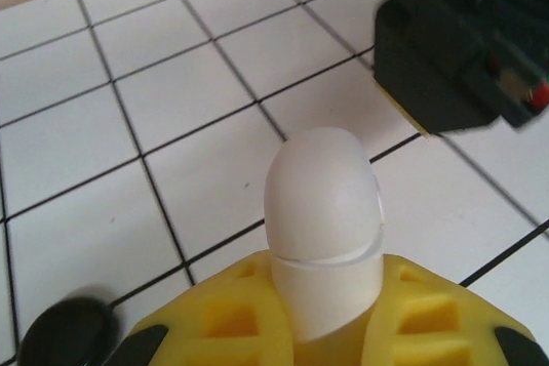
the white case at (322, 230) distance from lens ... 0.064 m
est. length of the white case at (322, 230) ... 0.034 m
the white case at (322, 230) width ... 0.020 m
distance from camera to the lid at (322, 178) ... 0.065 m
